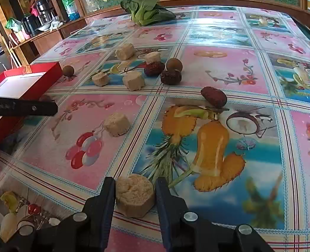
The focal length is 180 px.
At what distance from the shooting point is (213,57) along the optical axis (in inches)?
10.21

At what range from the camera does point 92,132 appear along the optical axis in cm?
18.6

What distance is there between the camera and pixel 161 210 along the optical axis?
0.090 metres

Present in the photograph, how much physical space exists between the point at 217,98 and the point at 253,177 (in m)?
0.085

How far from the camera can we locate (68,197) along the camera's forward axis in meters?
0.132

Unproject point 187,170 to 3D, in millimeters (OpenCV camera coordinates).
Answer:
(25, 34, 137)

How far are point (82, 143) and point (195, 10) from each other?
0.548m

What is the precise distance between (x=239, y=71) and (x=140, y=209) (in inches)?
8.37

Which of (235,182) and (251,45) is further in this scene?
(251,45)

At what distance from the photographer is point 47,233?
0.200ft

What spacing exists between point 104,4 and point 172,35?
50.48 inches

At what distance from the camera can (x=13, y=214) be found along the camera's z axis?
4.73 inches

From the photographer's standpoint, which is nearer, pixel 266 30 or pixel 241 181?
pixel 241 181

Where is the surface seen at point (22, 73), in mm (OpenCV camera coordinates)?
(-332, -140, 362)

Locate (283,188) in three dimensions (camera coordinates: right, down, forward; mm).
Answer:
(99, 45, 108)

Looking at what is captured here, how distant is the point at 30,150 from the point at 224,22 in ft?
1.643

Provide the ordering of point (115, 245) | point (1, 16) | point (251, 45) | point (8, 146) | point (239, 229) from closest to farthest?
point (239, 229), point (115, 245), point (8, 146), point (251, 45), point (1, 16)

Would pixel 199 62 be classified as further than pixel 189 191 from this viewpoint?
Yes

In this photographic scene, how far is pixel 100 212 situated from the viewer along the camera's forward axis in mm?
78

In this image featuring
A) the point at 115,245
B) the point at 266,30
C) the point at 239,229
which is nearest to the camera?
the point at 239,229

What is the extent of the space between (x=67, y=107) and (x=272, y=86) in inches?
10.71

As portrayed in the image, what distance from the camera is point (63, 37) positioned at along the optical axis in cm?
133.3

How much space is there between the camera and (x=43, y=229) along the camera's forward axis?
0.063 m
